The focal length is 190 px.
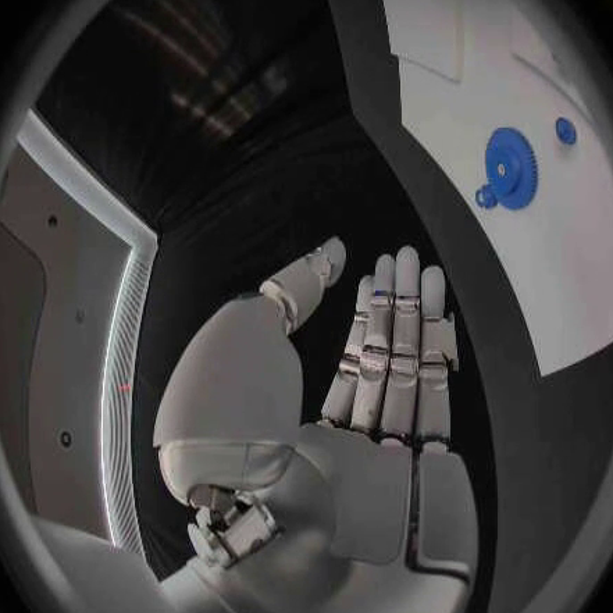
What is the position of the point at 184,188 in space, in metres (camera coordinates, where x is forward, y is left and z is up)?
(1.206, 0.972, 0.760)

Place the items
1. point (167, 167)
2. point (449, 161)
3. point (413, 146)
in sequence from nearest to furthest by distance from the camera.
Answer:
1. point (449, 161)
2. point (413, 146)
3. point (167, 167)

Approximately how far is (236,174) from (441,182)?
1463 mm

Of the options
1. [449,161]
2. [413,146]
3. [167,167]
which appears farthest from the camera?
[167,167]

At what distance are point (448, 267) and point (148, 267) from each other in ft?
6.096

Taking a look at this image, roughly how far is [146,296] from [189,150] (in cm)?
94.9

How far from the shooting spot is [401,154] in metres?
0.319

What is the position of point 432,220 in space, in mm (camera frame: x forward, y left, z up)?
(286, -232, 130)

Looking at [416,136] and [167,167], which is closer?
[416,136]

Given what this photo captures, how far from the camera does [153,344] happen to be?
1.036 meters

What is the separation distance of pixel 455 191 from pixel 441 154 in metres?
0.047

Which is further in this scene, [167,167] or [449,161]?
[167,167]

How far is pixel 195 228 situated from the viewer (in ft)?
4.098

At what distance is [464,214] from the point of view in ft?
0.631

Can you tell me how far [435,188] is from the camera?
243 mm

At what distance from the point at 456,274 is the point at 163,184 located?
1.714 m

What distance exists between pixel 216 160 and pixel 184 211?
0.499 m

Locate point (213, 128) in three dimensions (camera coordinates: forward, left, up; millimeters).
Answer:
(943, 613, 940)

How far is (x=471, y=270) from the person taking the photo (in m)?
0.211

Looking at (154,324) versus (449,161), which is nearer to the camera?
(449,161)

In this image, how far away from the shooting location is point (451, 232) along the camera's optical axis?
24.1 cm

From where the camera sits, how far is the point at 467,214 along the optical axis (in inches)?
7.33

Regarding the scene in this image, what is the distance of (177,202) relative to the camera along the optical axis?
1270 mm
